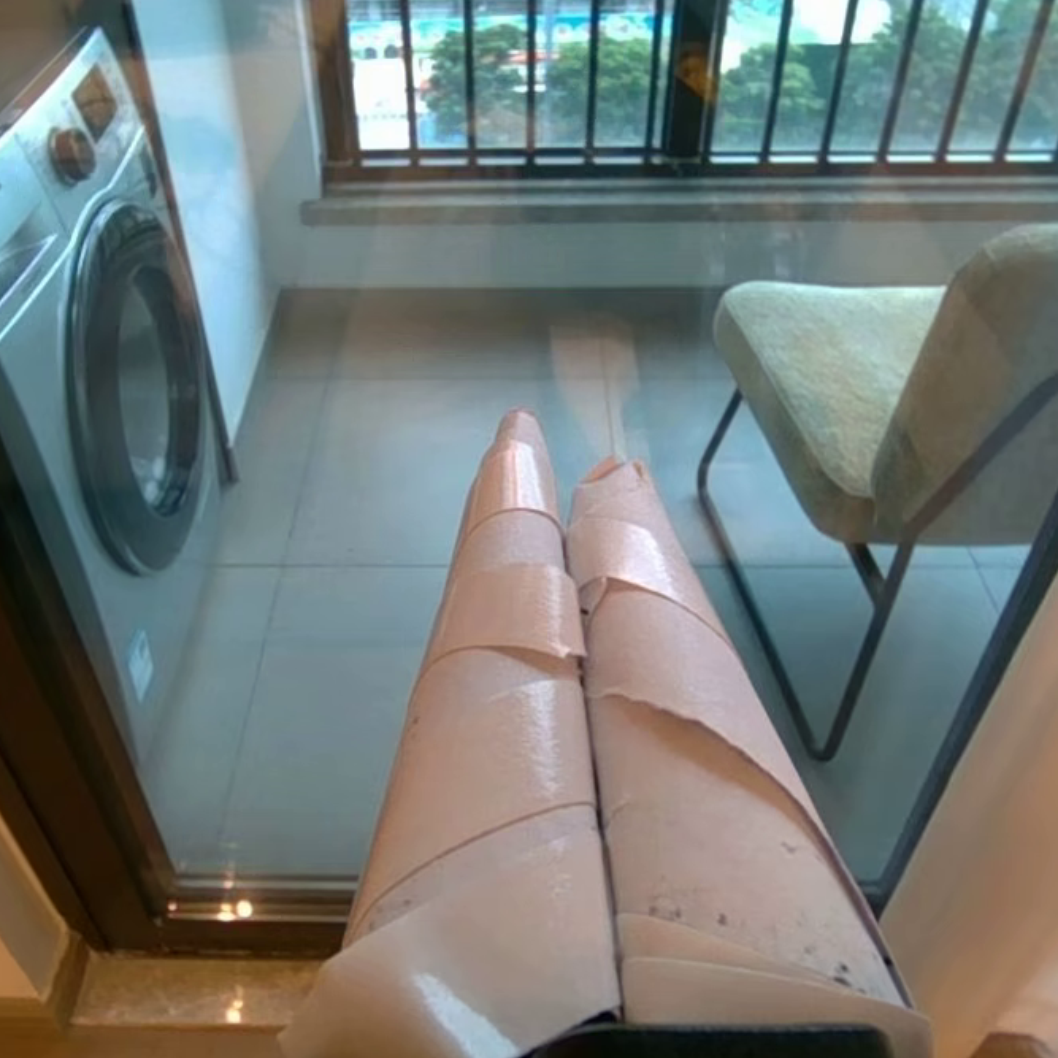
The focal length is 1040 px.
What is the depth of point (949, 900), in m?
1.036
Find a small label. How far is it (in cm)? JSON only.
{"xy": [143, 651], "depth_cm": 104.5}
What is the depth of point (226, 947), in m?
1.351
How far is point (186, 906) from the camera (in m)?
1.313
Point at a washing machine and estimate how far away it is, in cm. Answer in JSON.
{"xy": [51, 238], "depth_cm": 72.8}
